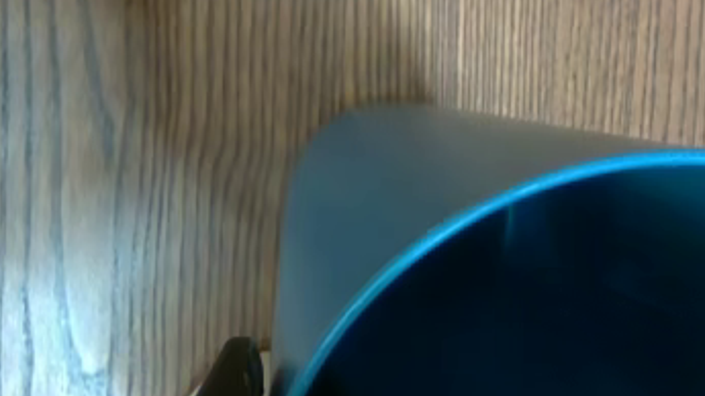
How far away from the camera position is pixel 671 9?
29.2cm

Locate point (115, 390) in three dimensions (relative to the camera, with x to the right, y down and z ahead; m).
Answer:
(-0.082, 0.066, 0.227)

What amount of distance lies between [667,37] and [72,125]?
0.245 m

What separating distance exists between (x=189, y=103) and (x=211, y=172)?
25 millimetres

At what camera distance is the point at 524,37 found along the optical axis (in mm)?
266

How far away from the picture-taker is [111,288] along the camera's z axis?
0.221m

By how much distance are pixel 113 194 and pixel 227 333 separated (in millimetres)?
65

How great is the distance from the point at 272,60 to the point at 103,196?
0.244 feet

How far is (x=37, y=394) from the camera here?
0.713ft

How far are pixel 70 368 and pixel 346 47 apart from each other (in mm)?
146

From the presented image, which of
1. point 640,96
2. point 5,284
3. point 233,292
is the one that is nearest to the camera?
point 5,284

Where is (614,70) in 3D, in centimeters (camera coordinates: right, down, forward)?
(10.8, -5.4, 28.5)

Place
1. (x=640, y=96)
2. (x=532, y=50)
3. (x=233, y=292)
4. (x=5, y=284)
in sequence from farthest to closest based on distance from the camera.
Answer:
(x=640, y=96), (x=532, y=50), (x=233, y=292), (x=5, y=284)

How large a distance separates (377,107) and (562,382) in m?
0.125

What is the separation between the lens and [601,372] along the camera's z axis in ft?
0.464

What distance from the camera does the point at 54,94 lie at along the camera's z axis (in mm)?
203

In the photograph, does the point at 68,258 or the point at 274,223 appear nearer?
the point at 68,258

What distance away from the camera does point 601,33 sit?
11.03 inches

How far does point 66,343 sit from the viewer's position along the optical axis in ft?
0.715

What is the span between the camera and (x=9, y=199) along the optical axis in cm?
20.3

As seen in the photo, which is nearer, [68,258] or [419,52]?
[68,258]

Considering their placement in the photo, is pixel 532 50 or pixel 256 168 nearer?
pixel 256 168

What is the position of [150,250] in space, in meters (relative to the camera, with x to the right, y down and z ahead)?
(-0.069, 0.018, 0.224)
